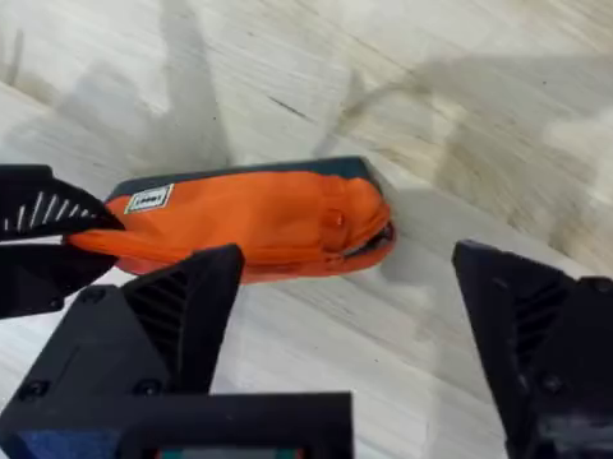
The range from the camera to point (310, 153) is 0.354 m.
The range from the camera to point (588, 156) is 0.311 m.
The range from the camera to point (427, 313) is 0.365 m.
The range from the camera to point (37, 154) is 0.403 m.
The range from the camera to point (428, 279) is 0.358 m.
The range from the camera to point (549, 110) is 0.310 m.
